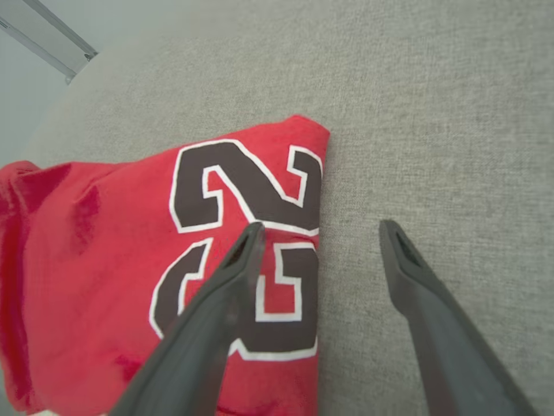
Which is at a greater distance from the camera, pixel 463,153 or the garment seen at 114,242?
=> the garment seen at 114,242
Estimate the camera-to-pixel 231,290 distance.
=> 8.1 cm
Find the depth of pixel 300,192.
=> 12.3 cm
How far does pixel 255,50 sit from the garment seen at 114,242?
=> 17.3 cm
